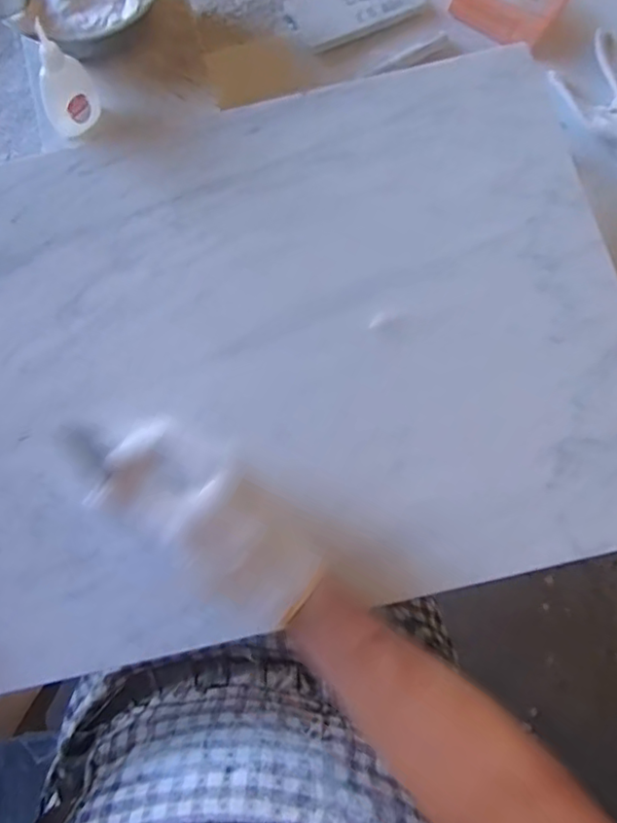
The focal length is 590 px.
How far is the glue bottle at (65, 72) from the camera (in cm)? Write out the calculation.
Edges: (36, 16), (76, 138)
Real span ≈ 9.8 cm
Span in the image = √((76 − 36)² + (138 − 16)²) = 128 px
Distance from the camera = focal length × real span ÷ span in the image = 590 × 9.8 ÷ 128 = 45.2 cm
